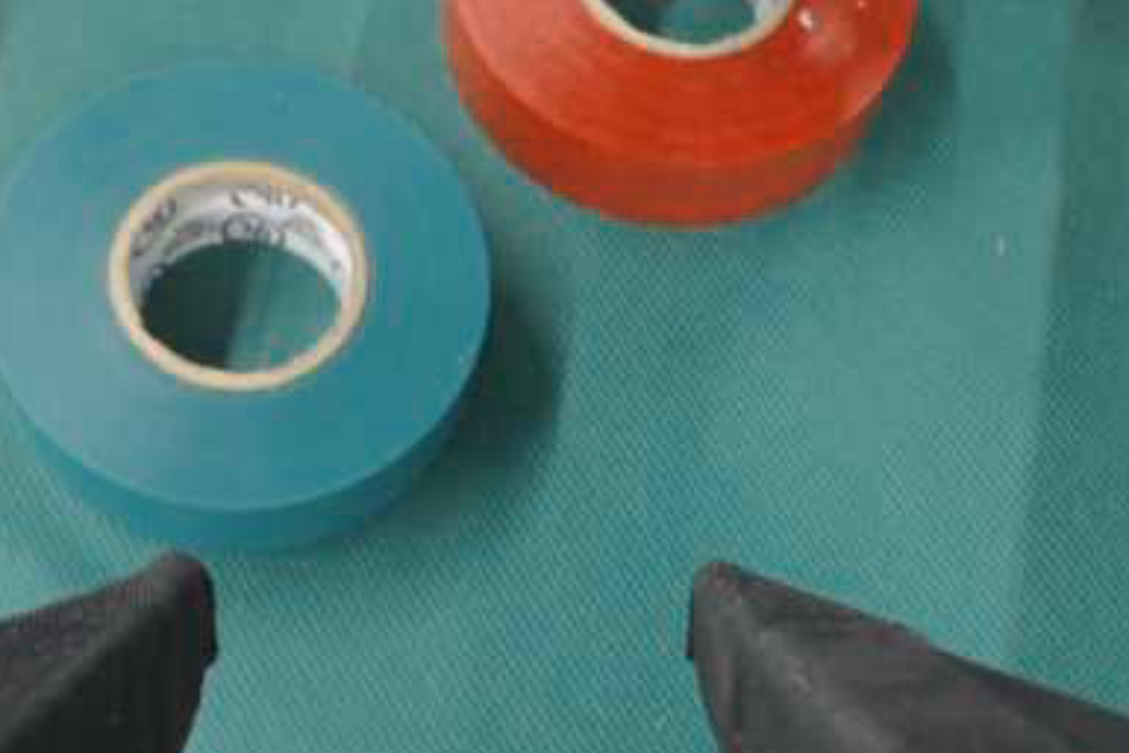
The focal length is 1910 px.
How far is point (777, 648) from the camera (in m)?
0.133
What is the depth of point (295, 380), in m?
0.266
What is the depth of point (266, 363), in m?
0.286
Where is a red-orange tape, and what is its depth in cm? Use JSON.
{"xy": [654, 133], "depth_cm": 28.4}
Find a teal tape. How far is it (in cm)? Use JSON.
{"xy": [286, 160], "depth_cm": 27.8}
